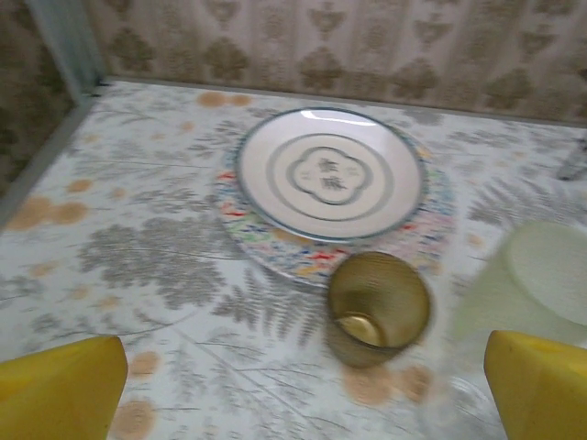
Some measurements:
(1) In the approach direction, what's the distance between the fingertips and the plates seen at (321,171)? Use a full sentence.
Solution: For the fingertips to be even with the plates seen at (321,171), the arm must advance 12.2 in.
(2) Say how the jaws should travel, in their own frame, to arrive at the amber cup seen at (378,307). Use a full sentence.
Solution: The TCP reaches the amber cup seen at (378,307) after a tool-frame translation of 2.6 in right, 5.0 in down and 6.7 in forward.
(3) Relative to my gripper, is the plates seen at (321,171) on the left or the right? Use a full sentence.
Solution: The plates seen at (321,171) is positioned to the gripper's right.
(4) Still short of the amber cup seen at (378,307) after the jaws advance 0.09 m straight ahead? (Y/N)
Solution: Y
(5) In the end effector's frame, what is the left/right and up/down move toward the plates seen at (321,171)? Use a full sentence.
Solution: In gripper coordinates, pointing the fingers straight at the plates seen at (321,171) calls for a shift of 1.0 in right and 2.1 in down.
